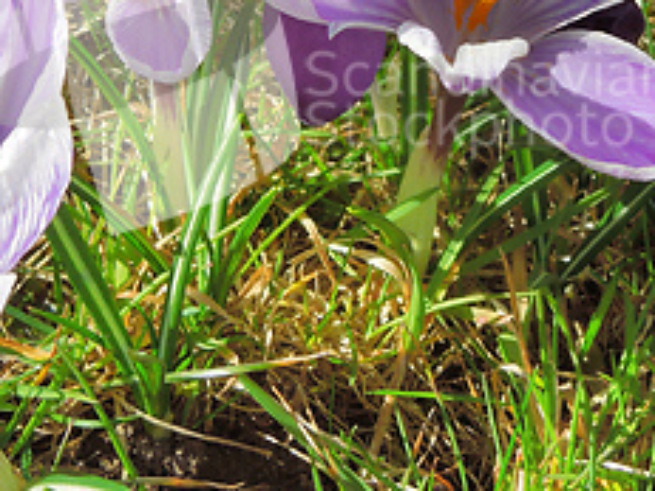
is the camera less than 670 mm away from the flower stem @ <426, 180>
Answer yes or no.
Yes.
Which sits further from the lens, the green stem @ <168, 151> or the surface at <341, 63>? Answer in a sentence.
Between the surface at <341, 63> and the green stem @ <168, 151>, the more distant from the lens is the green stem @ <168, 151>.
Range to the surface at <214, 146>? Answer in a sentence.
The distance from the camera to the surface at <214, 146> is 299 mm.
I'd like the distance from the camera to the surface at <528, 373>. Answer in a sentence.
In camera coordinates, the surface at <528, 373> has a depth of 291 mm.
